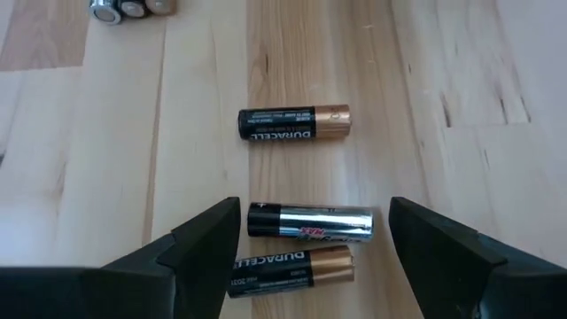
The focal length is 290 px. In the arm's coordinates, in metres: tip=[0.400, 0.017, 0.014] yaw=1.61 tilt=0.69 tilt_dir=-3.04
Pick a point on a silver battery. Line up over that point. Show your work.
Silver battery: at (309, 221)
Where the gripper would land: (314, 212)
Error right in the image ≈ -0.002 m
Error up in the image ≈ -0.003 m
Image right, in the arm's axes = (cos(yaw), sin(yaw)) = (cos(1.61), sin(1.61)) = (-0.039, 0.999)
Image up, in the arm's axes = (-sin(yaw), cos(yaw)) = (-0.999, -0.039)
Move = error right · image right + error up · image up = -0.002 · (-0.039, 0.999) + (-0.003) · (-0.999, -0.039) = (0.003, -0.002) m
New position = tip + move = (0.400, 0.017) + (0.003, -0.002) = (0.403, 0.015) m
Length of the move = √(0.003² + (-0.002)²) = 0.004 m
Already lined up (within 0.02 m)? 0.004 < 0.02, so yes
